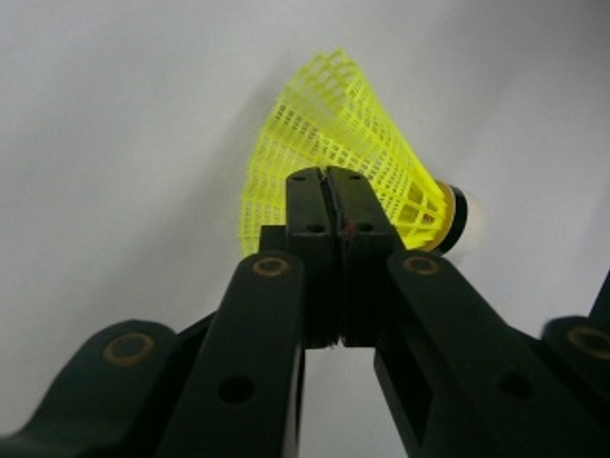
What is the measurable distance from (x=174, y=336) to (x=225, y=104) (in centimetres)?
9.6

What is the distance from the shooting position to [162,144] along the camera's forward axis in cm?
13.3

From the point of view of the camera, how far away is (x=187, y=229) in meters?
0.135

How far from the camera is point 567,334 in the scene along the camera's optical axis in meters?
0.064

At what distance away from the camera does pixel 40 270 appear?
0.123 metres

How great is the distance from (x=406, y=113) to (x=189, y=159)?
83 mm

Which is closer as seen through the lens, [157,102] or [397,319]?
[397,319]

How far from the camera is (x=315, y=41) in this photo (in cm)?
14.8

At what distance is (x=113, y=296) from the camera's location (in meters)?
0.129

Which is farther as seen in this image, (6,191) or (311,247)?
(6,191)

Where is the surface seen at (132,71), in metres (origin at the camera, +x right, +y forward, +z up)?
(-0.055, 0.131, 0.050)

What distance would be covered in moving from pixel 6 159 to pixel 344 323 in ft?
0.360

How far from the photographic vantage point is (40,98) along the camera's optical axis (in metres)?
0.124

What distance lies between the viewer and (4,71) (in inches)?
4.76

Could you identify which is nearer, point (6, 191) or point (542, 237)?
point (6, 191)

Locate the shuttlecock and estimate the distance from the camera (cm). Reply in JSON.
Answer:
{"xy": [345, 144], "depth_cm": 13.7}

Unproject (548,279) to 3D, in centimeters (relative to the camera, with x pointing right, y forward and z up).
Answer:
(10.3, 17.6, -2.1)

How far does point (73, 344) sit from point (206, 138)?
3.03 inches
